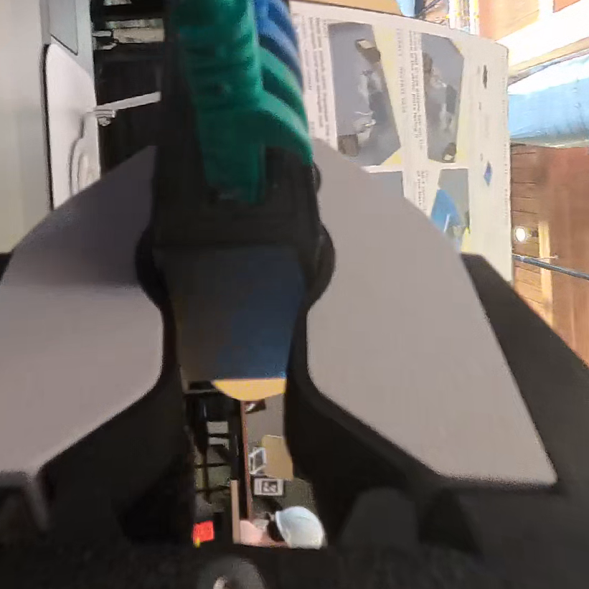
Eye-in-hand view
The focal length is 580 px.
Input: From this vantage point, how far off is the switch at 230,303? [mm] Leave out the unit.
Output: 90
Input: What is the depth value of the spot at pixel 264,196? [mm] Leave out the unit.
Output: 82
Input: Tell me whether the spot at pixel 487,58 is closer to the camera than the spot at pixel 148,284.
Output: No
